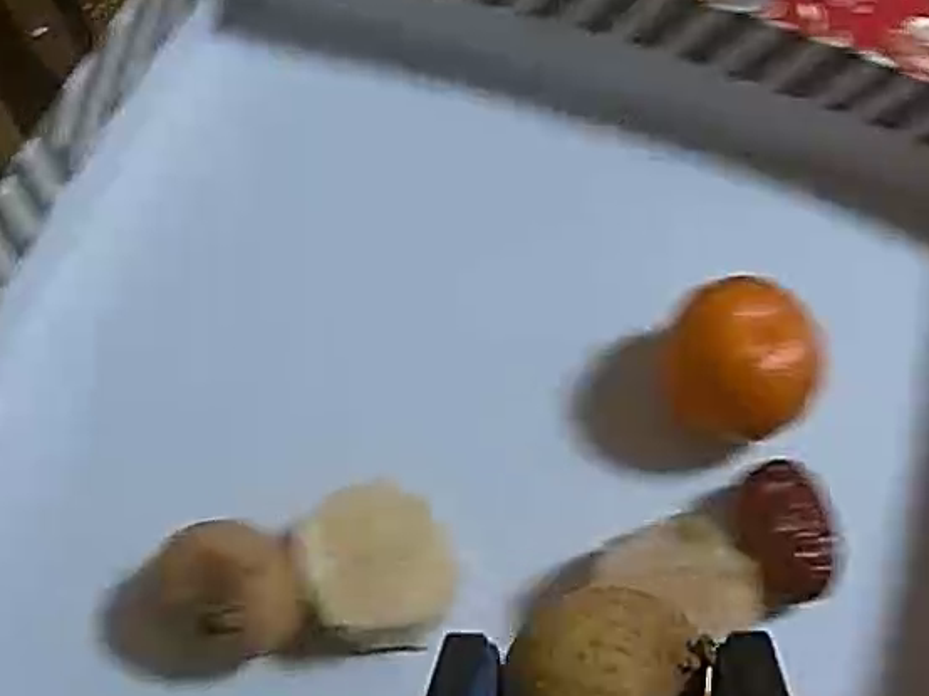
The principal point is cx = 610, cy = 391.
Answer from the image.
**Question:** Assuming the axes x right, y down, z forward, what is the location of the dark red date in centimetres relative to the camera?
**Answer:** [3.5, 2.6, 19.3]

